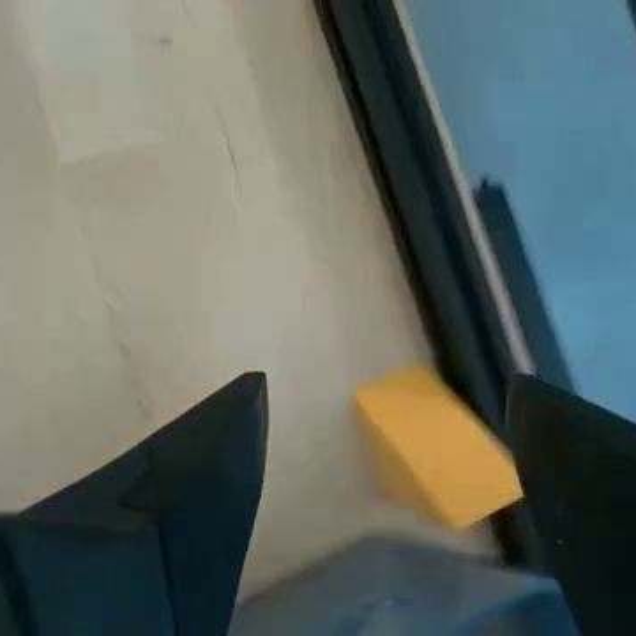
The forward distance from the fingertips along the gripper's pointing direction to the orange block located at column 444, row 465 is 2.2 inches.
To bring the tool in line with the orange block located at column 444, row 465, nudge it right.
